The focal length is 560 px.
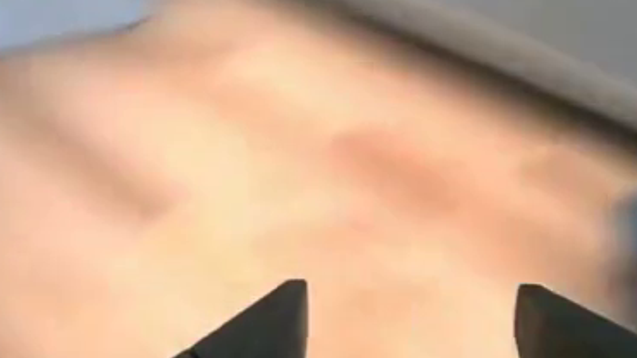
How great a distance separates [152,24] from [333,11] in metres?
0.161

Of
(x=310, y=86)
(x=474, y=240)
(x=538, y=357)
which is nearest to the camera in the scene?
(x=538, y=357)

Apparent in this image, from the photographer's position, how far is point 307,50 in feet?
1.486

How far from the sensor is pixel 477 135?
0.373m

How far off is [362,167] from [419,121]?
54 millimetres

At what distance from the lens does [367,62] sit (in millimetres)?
433

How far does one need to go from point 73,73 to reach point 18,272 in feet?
0.613

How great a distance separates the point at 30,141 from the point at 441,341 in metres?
0.342

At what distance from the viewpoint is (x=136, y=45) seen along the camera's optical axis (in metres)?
0.495

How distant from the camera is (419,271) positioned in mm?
321

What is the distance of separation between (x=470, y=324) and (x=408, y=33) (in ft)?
0.750

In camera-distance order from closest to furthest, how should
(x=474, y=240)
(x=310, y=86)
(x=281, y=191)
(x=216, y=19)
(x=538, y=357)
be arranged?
1. (x=538, y=357)
2. (x=474, y=240)
3. (x=281, y=191)
4. (x=310, y=86)
5. (x=216, y=19)

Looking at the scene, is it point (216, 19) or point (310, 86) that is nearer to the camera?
point (310, 86)

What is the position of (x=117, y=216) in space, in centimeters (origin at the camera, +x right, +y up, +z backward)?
(-13.4, -2.5, -38.7)

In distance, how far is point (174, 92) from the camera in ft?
1.482

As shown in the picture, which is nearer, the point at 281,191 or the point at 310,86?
the point at 281,191

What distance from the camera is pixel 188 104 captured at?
440 mm

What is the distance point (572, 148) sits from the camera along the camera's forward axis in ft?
1.157

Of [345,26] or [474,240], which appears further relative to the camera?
[345,26]

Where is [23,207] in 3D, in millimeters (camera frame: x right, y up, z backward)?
(-205, -20, -407)

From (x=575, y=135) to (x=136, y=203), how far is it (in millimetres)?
296

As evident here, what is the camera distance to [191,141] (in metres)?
0.416

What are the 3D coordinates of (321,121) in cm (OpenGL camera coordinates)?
(0.3, 4.1, -40.6)
